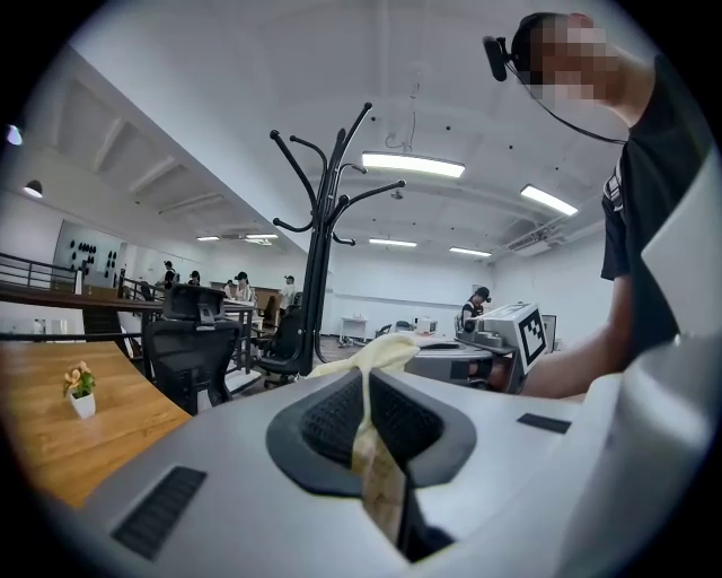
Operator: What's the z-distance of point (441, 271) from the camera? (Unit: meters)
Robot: 5.0
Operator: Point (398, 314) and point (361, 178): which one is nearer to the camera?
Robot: point (361, 178)
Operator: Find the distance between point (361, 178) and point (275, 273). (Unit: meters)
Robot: 3.7
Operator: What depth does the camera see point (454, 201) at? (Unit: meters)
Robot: 3.0
